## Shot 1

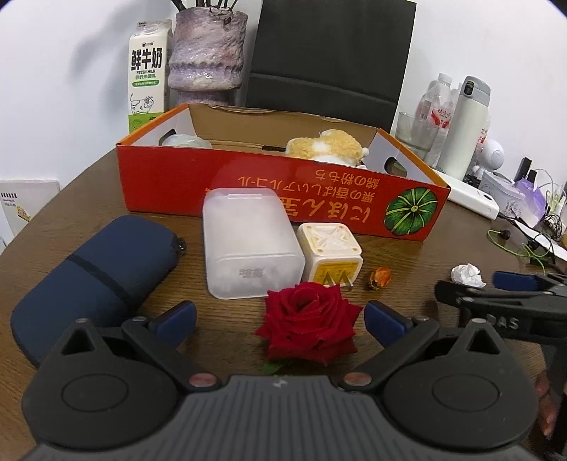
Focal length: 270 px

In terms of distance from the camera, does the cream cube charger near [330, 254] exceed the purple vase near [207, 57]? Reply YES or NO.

NO

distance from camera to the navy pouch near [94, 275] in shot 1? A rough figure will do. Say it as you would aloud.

one hundred thirty-one millimetres

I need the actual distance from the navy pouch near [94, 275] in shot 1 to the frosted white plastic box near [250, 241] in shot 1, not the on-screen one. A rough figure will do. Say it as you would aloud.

one hundred three millimetres

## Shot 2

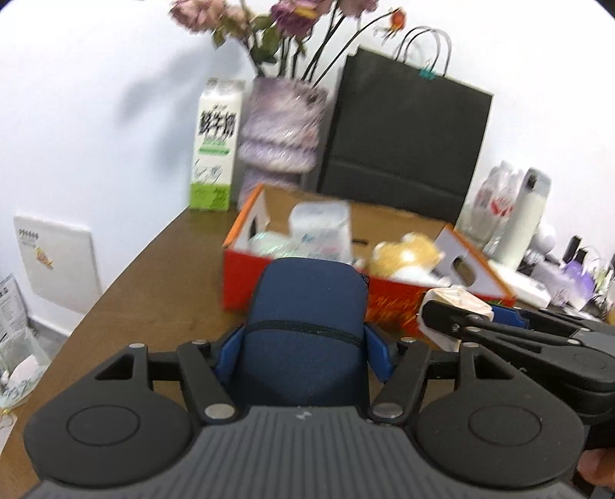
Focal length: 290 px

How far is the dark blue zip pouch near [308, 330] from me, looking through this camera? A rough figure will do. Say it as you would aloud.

one hundred twenty-seven millimetres

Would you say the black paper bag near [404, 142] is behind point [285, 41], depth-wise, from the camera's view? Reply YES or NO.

YES

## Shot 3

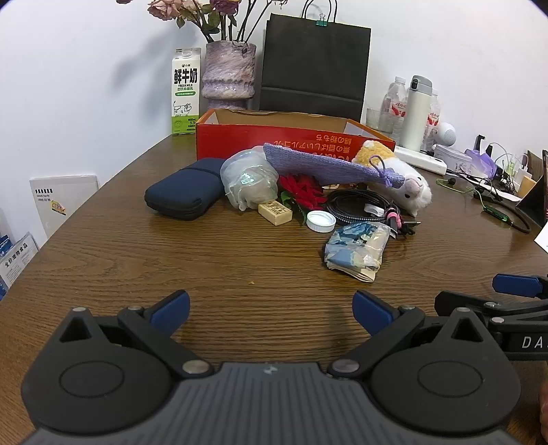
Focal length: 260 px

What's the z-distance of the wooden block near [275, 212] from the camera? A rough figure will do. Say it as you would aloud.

two hundred fifty-five millimetres

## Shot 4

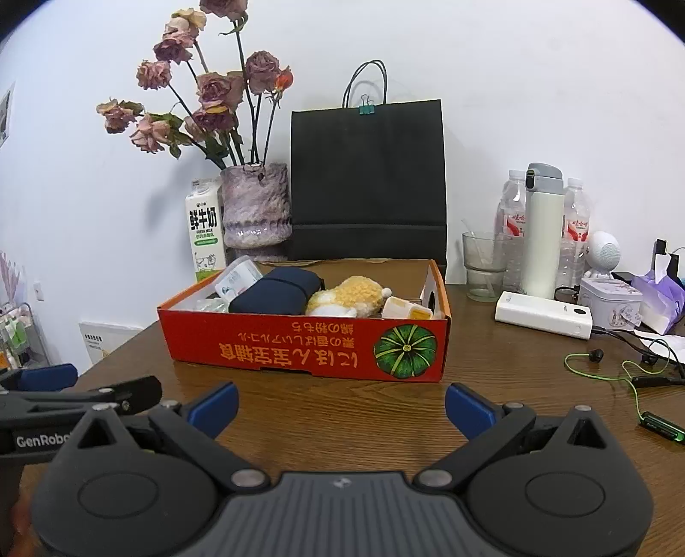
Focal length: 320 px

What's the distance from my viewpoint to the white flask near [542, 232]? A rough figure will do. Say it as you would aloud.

four hundred millimetres

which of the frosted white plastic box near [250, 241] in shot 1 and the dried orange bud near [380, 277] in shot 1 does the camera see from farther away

the dried orange bud

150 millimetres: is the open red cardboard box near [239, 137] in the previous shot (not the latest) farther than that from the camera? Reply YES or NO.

YES

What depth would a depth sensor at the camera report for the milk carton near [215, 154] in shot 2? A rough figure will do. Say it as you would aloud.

four hundred forty millimetres

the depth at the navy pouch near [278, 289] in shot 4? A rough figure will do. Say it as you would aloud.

three hundred forty-nine millimetres

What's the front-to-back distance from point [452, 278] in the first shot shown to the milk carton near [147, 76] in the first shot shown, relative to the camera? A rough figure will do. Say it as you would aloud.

one hundred thirty-eight millimetres

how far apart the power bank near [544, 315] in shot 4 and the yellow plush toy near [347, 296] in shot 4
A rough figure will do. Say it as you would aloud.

two hundred seventy millimetres

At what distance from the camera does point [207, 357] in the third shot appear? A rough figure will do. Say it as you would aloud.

one hundred thirty-two millimetres

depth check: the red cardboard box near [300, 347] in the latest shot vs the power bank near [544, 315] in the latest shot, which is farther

the power bank

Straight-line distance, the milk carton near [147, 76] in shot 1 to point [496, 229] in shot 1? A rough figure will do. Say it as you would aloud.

six hundred fifty-seven millimetres

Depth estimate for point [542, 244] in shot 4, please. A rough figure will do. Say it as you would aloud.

four hundred six millimetres

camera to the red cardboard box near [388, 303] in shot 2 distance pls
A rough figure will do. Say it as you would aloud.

two hundred sixty-one millimetres

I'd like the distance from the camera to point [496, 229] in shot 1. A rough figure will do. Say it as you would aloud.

three hundred thirty-nine millimetres

